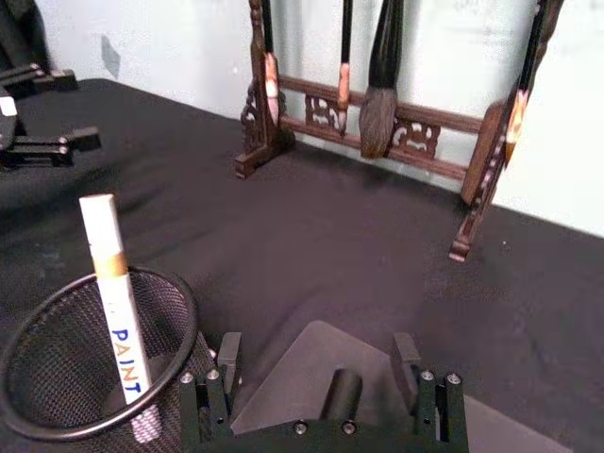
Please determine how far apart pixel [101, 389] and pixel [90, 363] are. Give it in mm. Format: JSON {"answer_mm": 23}
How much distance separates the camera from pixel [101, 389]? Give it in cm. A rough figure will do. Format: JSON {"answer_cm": 23}
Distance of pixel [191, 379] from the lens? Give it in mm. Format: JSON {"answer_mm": 138}
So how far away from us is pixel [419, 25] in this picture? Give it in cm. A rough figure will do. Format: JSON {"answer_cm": 33}
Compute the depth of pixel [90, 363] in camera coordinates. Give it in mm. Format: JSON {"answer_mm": 216}
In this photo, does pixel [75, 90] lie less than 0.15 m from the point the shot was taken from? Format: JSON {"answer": false}
